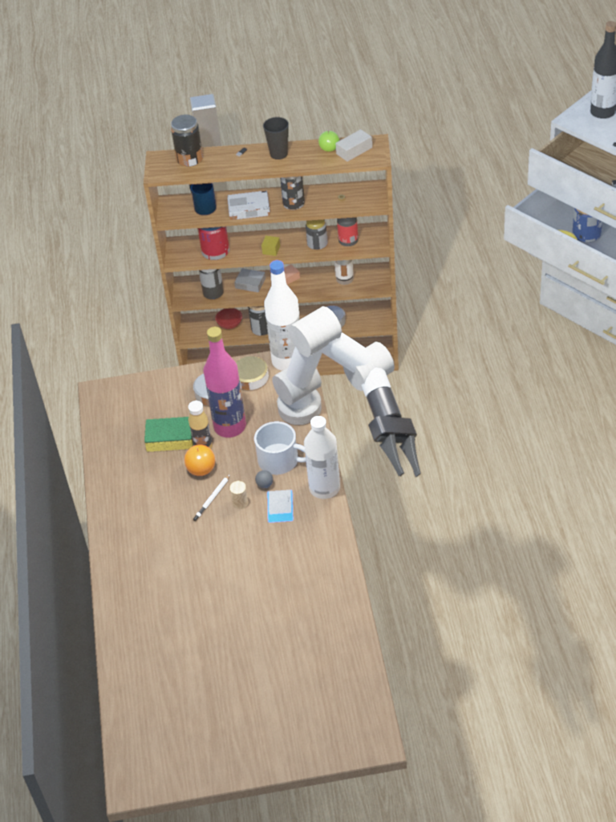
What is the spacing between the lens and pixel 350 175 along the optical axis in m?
5.41

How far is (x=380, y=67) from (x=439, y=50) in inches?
10.23

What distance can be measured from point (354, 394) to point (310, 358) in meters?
1.56

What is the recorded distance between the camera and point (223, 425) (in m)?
3.27

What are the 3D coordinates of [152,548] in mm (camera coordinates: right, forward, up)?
(-332, 3101, -295)

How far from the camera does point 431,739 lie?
3.80 meters

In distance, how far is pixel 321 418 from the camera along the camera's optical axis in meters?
3.03

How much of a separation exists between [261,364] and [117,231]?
6.731 feet

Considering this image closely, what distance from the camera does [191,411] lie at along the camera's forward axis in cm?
318.3

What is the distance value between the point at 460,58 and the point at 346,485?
2.27 metres

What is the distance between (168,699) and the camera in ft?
9.34

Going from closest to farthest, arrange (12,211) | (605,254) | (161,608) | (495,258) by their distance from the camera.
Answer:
(161,608) → (605,254) → (495,258) → (12,211)

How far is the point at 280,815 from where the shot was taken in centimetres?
368.8

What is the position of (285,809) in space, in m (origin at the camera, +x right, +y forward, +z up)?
(-0.058, 3.698, -1.017)

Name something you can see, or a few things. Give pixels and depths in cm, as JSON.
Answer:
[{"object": "bottle", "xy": [199, 425], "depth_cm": 320.4}, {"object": "card", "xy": [280, 506], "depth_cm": 315.3}]

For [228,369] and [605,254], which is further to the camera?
[605,254]

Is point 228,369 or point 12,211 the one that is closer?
point 228,369

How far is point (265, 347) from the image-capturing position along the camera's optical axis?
15.796 feet
